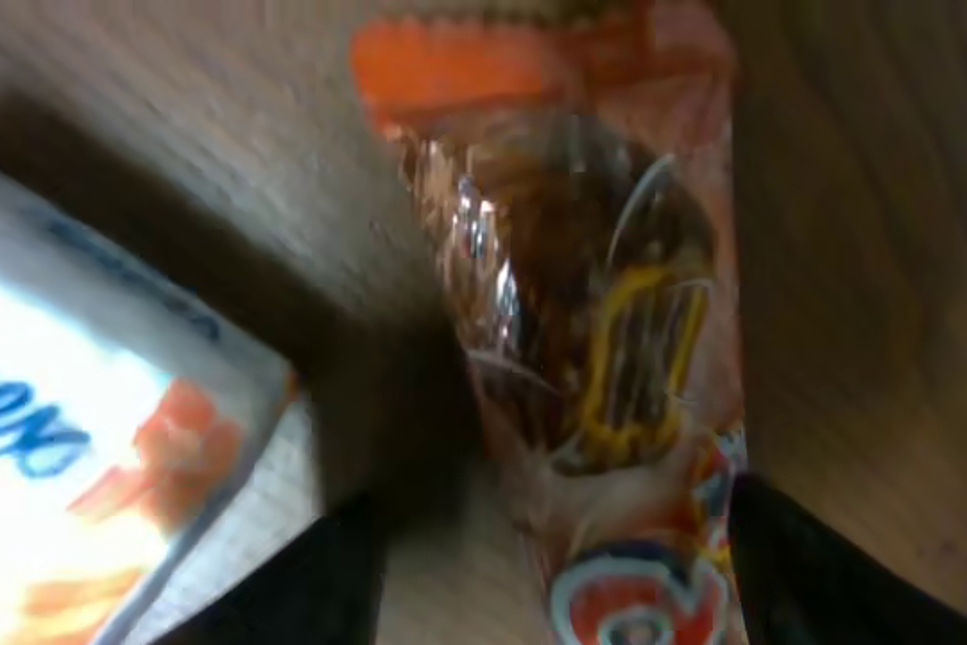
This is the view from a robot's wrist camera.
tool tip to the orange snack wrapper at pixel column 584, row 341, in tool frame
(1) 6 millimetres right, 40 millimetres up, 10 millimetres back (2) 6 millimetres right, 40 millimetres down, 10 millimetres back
(1) 6 millimetres right, 40 millimetres up, 10 millimetres back
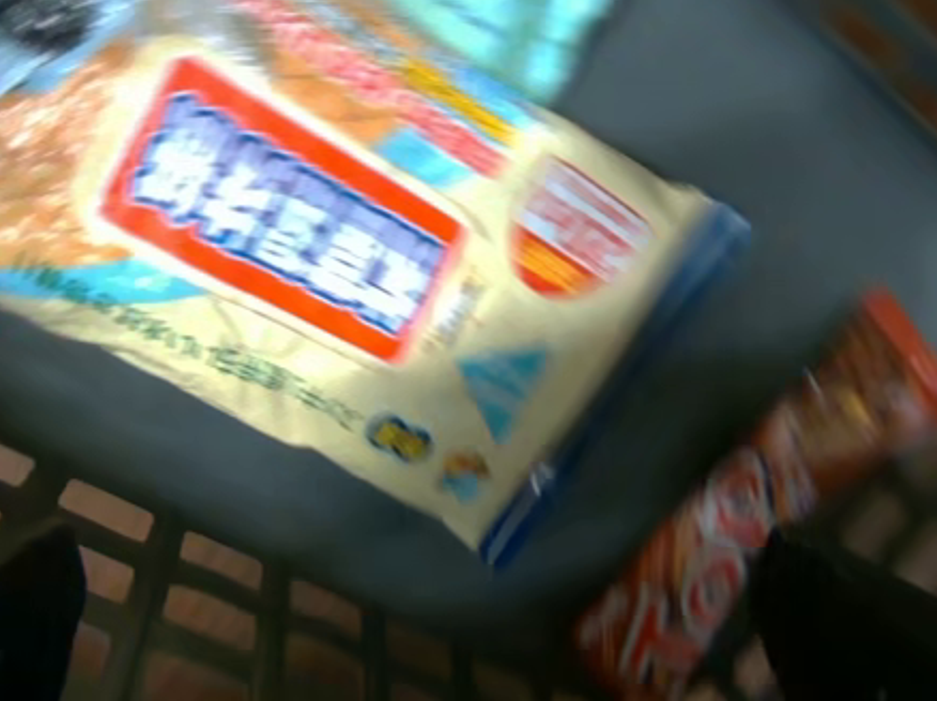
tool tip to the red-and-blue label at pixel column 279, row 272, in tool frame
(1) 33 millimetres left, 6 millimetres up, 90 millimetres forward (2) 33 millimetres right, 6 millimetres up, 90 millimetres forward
(1) 33 millimetres left, 6 millimetres up, 90 millimetres forward
